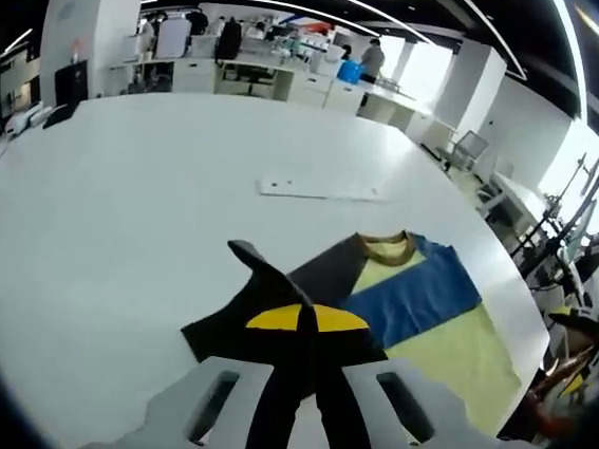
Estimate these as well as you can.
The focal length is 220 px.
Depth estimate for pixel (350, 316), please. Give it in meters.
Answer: roughly 0.100m
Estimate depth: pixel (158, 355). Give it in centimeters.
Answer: roughly 17.2cm
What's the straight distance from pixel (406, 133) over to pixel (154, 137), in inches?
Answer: roughly 116.8in
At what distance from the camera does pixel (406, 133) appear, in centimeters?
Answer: roughly 258.2cm
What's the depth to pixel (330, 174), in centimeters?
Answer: roughly 49.1cm
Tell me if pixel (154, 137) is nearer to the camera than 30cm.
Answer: no
